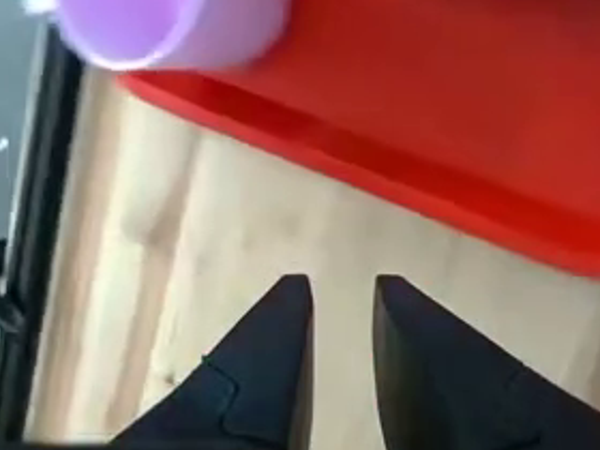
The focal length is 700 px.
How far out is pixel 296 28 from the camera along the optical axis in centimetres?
35.0

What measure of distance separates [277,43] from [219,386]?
1.003 feet

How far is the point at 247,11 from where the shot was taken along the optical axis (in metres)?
0.307

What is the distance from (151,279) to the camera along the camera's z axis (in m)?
0.427

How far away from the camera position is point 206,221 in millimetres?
400

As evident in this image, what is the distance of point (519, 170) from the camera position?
31.1 cm

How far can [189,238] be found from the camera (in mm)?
407

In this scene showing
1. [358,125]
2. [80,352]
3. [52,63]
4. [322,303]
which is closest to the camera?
[358,125]

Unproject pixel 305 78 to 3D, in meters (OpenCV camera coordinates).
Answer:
(0.002, -0.075, 0.352)

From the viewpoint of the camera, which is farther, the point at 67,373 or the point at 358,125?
the point at 67,373

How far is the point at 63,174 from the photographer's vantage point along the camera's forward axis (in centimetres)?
44.2

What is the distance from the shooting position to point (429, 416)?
0.254 ft

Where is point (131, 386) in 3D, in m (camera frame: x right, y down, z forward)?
(-0.109, 0.104, 0.450)

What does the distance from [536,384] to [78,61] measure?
1.308ft

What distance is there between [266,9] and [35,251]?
0.785ft

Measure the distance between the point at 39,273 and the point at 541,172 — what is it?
324 millimetres

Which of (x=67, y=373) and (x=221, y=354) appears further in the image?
(x=67, y=373)

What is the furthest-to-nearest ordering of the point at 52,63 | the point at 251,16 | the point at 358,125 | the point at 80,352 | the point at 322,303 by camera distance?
1. the point at 80,352
2. the point at 52,63
3. the point at 322,303
4. the point at 358,125
5. the point at 251,16

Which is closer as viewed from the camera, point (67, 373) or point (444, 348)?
point (444, 348)

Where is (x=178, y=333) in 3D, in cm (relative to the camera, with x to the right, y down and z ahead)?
(-7.4, 6.5, 42.4)

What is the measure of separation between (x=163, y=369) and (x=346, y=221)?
16.1 cm

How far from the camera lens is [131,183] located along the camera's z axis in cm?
42.1

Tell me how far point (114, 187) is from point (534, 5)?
26.3 cm
